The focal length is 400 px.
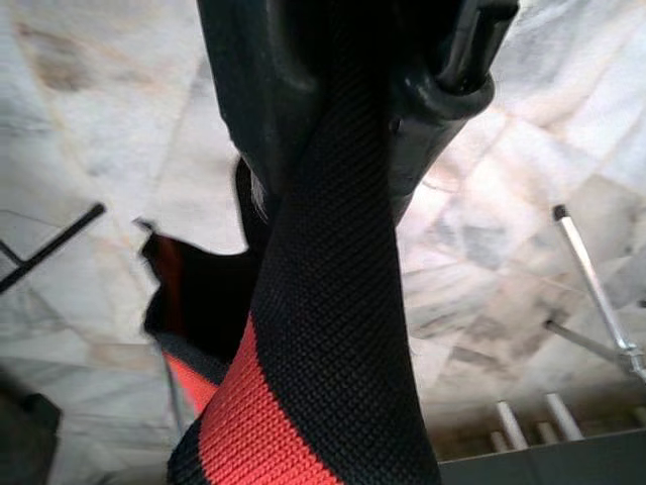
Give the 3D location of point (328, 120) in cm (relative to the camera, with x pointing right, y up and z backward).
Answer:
(0.1, 1.8, -5.6)

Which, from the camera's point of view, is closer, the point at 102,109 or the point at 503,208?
the point at 102,109

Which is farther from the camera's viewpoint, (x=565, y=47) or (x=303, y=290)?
(x=565, y=47)

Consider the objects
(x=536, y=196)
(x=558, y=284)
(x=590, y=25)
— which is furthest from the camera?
(x=558, y=284)

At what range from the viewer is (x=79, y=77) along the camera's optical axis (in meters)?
0.731

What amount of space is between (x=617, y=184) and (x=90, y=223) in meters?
1.191

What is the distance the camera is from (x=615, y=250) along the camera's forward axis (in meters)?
1.088

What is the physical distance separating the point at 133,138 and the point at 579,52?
88.0cm

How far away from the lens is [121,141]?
0.800 meters

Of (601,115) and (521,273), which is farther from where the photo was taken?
(521,273)

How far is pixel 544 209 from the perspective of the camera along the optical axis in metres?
0.977

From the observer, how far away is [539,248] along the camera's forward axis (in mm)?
1060

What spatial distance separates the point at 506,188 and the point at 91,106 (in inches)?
35.08

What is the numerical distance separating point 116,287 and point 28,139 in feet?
1.344

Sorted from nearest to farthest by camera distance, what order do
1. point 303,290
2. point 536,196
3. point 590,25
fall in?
point 303,290 < point 590,25 < point 536,196

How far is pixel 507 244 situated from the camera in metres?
1.040

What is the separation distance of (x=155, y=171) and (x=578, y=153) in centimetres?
92.0

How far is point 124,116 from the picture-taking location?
0.770 m

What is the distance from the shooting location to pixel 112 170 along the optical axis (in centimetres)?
83.5

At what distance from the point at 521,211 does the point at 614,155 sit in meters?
0.225

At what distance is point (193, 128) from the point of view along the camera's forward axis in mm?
789

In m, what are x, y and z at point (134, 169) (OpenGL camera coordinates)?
(-0.391, 0.168, -0.837)

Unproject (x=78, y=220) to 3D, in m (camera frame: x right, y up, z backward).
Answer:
(-0.496, 0.059, -0.814)
